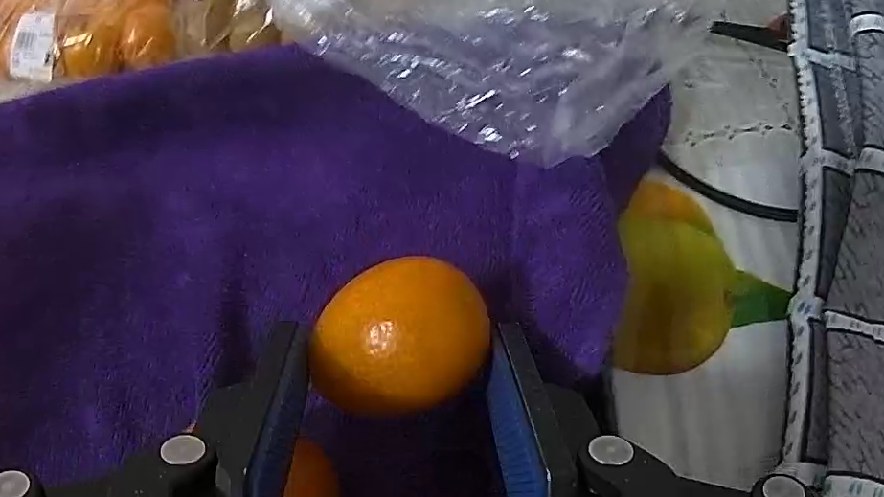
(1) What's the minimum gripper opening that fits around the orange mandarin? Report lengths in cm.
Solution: That'd be about 3.5 cm.
